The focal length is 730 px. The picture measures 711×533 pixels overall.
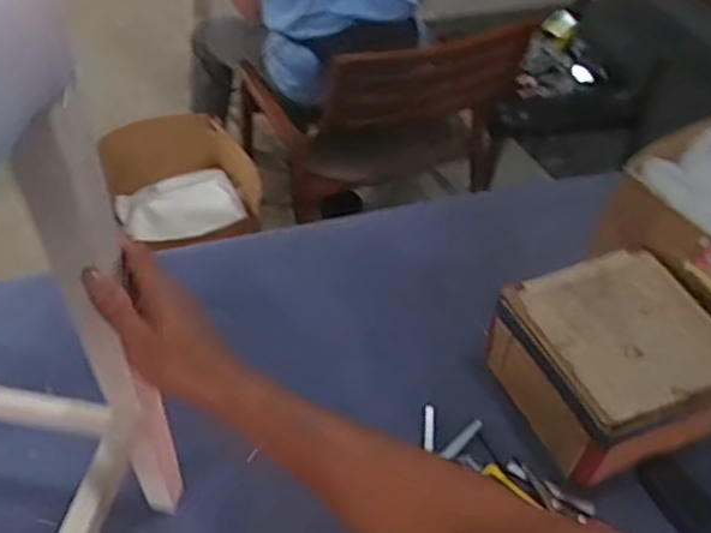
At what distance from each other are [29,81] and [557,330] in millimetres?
631

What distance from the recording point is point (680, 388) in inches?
31.60

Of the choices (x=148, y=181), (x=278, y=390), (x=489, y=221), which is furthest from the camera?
(x=148, y=181)

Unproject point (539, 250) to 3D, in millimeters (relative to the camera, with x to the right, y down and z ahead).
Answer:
(283, -25, 1136)

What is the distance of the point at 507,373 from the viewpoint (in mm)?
937

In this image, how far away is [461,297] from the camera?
1168 mm

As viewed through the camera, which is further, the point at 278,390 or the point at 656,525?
the point at 656,525

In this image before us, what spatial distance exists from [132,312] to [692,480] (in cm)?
66.5

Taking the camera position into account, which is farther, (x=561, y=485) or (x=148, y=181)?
(x=148, y=181)

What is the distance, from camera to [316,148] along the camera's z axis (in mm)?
1691

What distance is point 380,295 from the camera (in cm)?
118.6

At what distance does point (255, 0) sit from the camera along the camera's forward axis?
1.706m

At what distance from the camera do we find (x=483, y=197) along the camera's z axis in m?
1.145

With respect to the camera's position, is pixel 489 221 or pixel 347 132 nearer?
pixel 489 221

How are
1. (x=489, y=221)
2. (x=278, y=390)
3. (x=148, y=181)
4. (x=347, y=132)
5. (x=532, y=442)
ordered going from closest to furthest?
(x=278, y=390) → (x=532, y=442) → (x=489, y=221) → (x=347, y=132) → (x=148, y=181)

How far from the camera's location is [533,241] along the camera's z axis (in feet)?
3.701

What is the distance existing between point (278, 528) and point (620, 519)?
0.382 meters

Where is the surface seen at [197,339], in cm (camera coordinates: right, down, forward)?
(-11.6, 5.3, 53.1)

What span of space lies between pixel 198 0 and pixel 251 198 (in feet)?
4.191

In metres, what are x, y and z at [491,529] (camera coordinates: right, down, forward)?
(0.085, 0.166, 0.461)

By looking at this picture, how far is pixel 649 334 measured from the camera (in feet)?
2.792

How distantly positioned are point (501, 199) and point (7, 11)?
0.872 m

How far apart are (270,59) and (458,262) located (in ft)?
2.899
